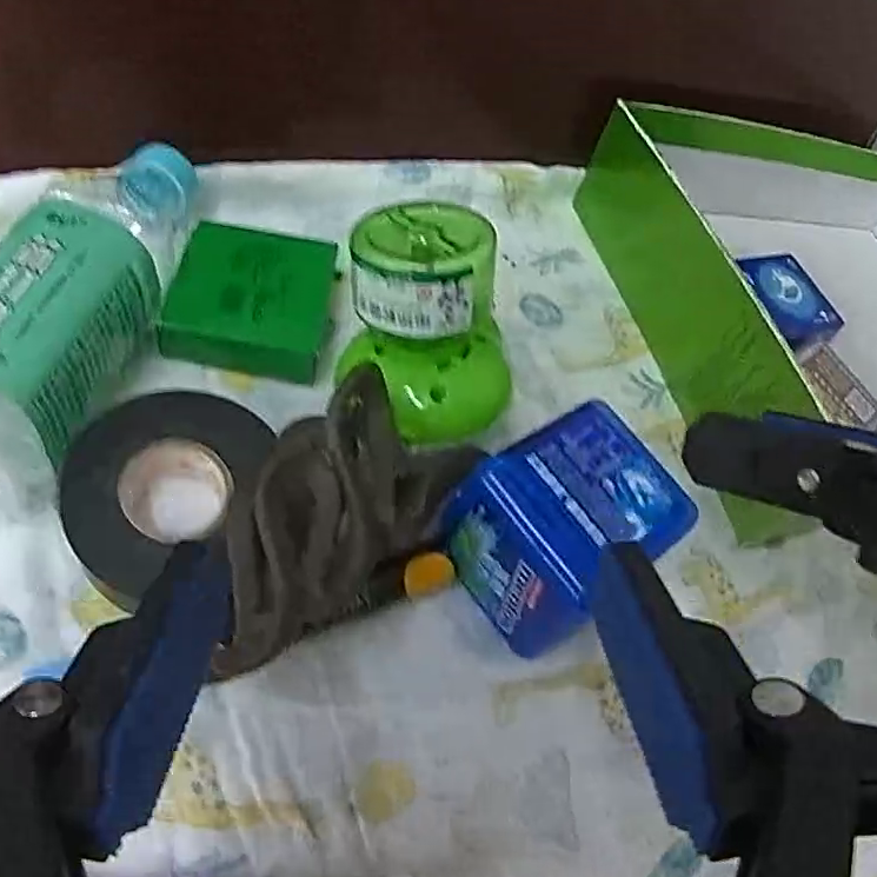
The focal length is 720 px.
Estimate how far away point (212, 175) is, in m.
0.294
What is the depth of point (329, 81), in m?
0.283
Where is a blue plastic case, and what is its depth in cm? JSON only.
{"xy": [565, 525], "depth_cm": 18.9}
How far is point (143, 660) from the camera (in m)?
0.081
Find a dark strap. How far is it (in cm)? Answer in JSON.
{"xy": [324, 520], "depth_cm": 17.9}
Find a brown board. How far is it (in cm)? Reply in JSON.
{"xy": [185, 0], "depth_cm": 23.5}
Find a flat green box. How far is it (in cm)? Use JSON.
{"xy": [248, 301], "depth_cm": 25.6}
